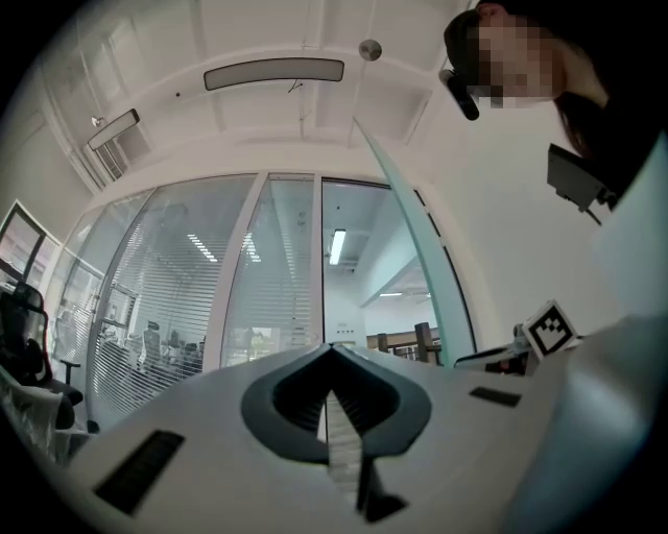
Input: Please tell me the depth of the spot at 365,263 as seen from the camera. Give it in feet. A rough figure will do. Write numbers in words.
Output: Thirteen feet
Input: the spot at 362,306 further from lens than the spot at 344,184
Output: Yes
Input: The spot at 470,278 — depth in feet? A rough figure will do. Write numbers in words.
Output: Three feet
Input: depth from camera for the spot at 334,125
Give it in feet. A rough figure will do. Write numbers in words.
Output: Six feet
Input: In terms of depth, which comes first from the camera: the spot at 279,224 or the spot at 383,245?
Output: The spot at 279,224
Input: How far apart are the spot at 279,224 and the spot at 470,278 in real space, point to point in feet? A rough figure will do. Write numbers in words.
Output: Four feet
